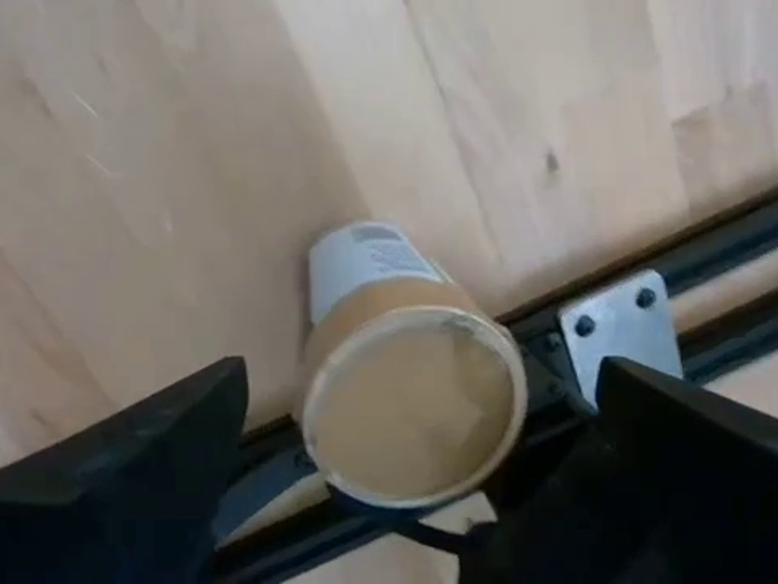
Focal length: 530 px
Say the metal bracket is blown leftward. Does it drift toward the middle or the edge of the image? the middle
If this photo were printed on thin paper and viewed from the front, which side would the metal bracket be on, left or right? right
